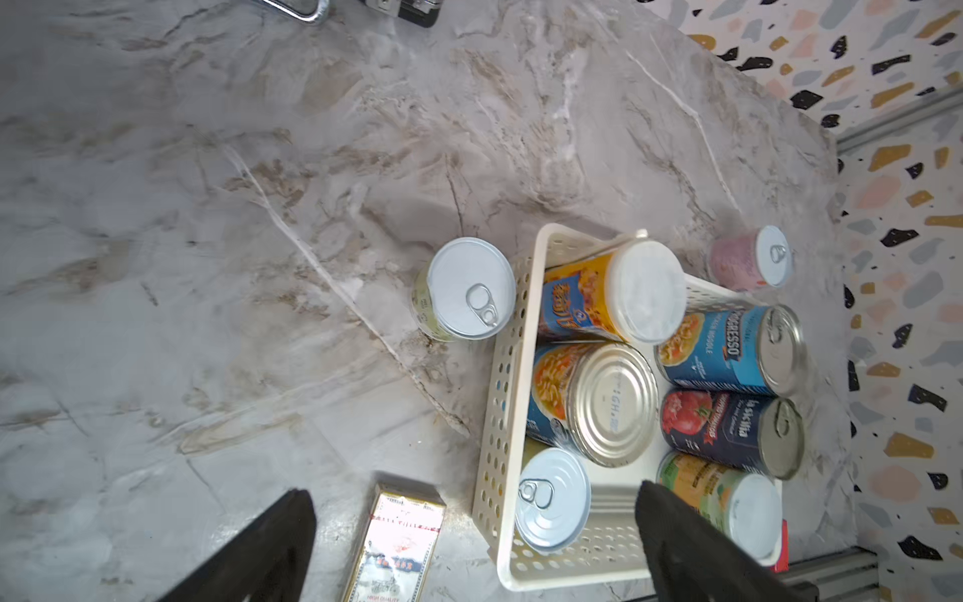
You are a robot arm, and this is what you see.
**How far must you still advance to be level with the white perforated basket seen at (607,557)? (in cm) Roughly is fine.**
About 11 centimetres, forward only.

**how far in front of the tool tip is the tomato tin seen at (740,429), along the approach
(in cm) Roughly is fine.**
Approx. 18 centimetres.

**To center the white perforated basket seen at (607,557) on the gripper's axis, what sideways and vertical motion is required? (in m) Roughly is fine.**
The gripper should go 0.11 metres right and 0.21 metres down.

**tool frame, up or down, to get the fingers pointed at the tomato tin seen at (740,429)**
To aim directly at the tomato tin seen at (740,429), the end effector must shift, in its own frame, down.

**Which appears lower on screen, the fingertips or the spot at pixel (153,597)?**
In the photo, the spot at pixel (153,597) appears lower than the fingertips.

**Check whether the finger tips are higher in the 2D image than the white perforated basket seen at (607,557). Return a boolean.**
True.

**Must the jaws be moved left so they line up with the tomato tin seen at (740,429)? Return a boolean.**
False

